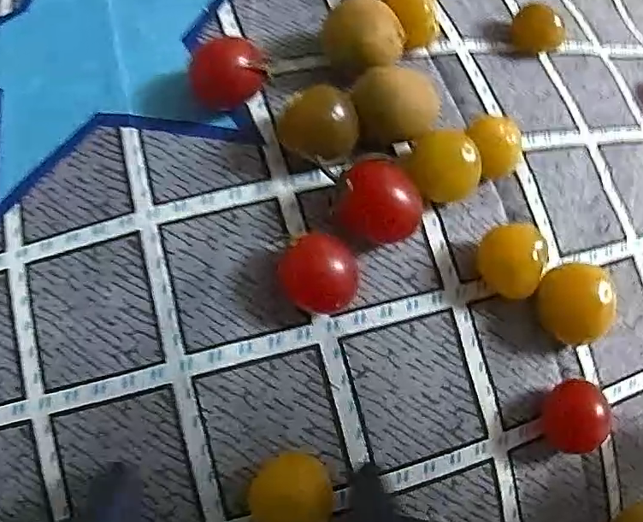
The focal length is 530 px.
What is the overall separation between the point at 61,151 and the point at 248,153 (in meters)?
0.056

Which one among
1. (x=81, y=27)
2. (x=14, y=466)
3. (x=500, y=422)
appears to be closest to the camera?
(x=14, y=466)

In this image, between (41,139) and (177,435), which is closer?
(177,435)

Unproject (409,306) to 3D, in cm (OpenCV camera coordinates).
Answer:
(2.4, 1.2, 14.1)

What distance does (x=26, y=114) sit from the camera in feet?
0.469

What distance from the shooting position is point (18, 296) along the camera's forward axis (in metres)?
0.125

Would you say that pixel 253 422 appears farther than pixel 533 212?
No

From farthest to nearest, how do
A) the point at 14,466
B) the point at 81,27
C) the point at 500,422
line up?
the point at 81,27, the point at 500,422, the point at 14,466

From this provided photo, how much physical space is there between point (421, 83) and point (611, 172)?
0.275 ft

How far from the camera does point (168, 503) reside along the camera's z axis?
0.114m

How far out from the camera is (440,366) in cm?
13.7

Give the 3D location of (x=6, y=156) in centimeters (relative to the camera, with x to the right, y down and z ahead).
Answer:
(-9.3, -3.5, 13.8)

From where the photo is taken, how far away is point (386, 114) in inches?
5.57

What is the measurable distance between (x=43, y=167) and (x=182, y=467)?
0.095m

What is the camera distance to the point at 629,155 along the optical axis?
17.7cm

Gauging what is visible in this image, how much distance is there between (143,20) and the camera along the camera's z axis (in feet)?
0.528

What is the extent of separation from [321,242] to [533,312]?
0.069 meters

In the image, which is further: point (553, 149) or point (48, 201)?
point (553, 149)

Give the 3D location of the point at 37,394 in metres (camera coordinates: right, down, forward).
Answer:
(-0.072, 0.033, 0.117)

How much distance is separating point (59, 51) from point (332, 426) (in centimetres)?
14.7

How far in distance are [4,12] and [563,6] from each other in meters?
0.228

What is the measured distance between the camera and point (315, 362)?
13.2cm

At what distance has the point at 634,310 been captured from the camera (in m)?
0.155
